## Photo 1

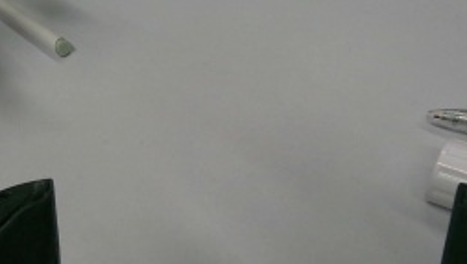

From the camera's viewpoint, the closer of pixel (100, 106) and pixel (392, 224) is pixel (392, 224).
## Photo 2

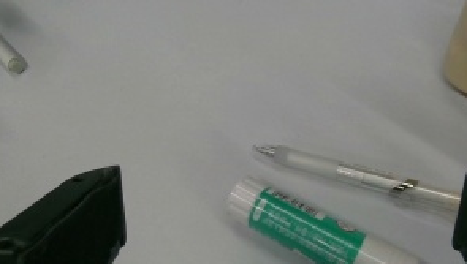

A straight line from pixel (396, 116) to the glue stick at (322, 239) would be 9.3cm long.
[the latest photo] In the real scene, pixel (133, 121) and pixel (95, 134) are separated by 3.0cm, point to point.
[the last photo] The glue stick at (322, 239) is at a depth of 15.9cm.
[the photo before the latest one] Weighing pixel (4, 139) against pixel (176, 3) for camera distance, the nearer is pixel (4, 139).
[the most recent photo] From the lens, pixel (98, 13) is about 32.8cm away.
